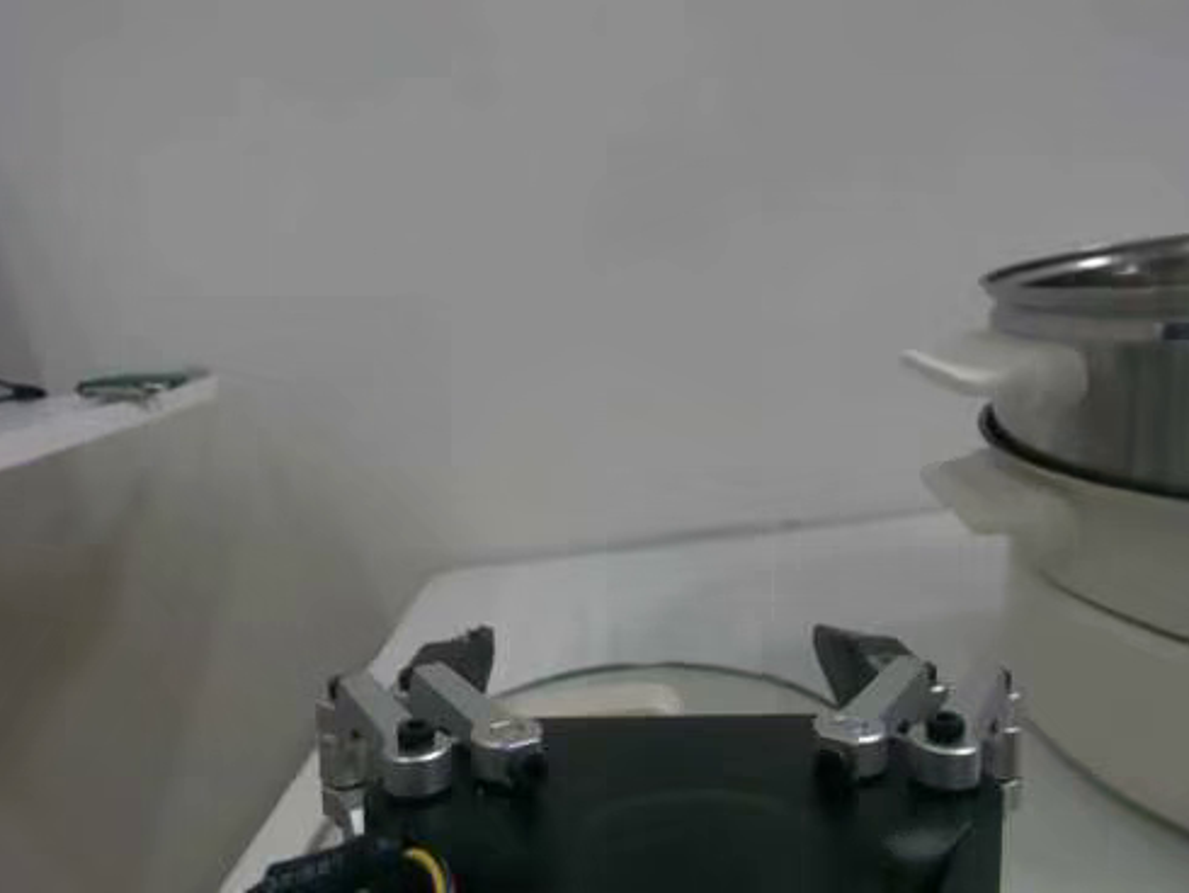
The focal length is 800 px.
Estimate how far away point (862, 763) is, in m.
0.15
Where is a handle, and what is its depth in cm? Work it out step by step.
Pixel: (998, 367)
Opposite edges: (911, 352), (1086, 384)
Size in the image = √((1086 - 911)² + (384 - 352)²) = 178 px
Actual size ≈ 7.4 cm
Depth = focal length × actual size / size in the image = 800 × 7.4 / 178 = 33.3 cm
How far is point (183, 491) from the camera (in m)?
0.75
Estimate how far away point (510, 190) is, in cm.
65.3
